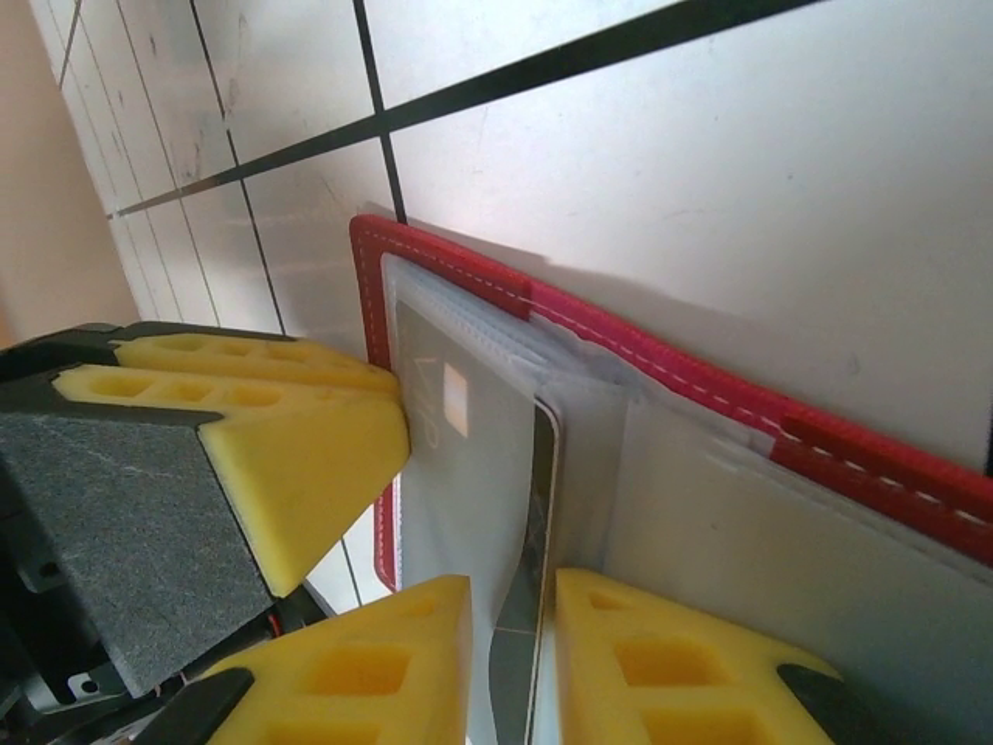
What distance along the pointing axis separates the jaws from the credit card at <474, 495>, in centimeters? 1.9 cm
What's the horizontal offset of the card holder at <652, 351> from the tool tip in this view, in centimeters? right 1.8 cm
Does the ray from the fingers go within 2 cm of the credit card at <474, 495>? yes
